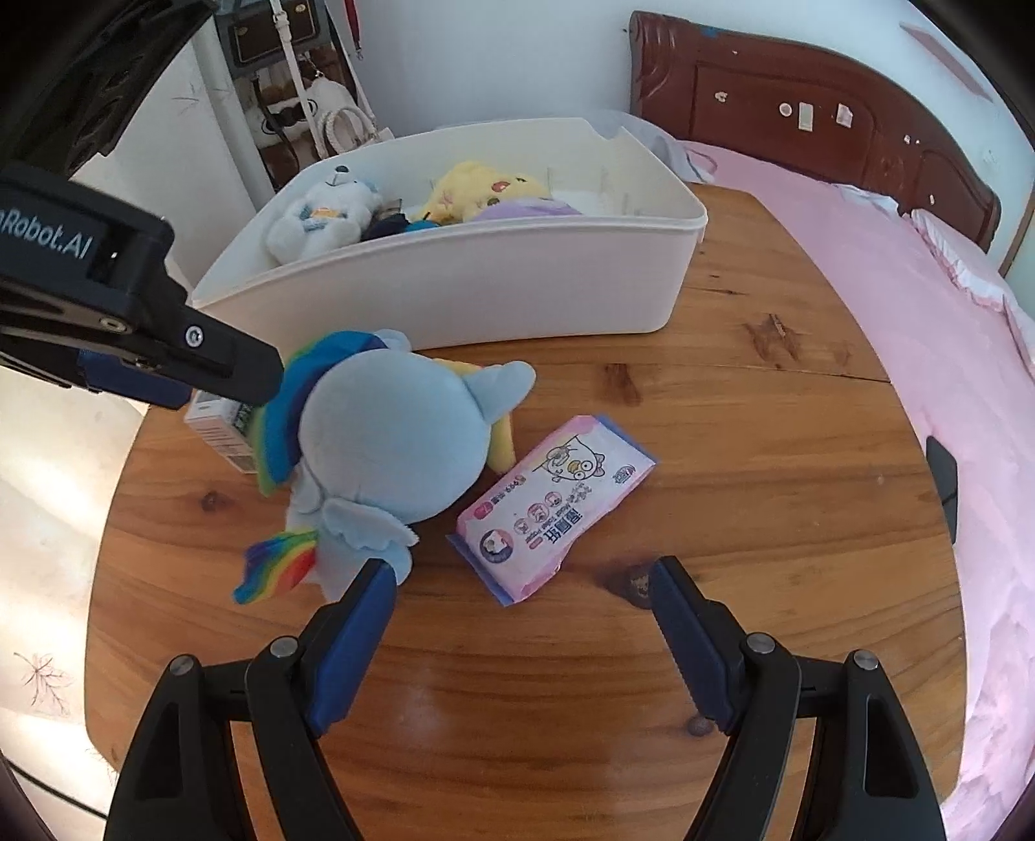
the white bin z distance from camera: 0.189 m
the pink tissue pack z distance from camera: 0.144 m
the small white barcode box z distance from camera: 0.158 m
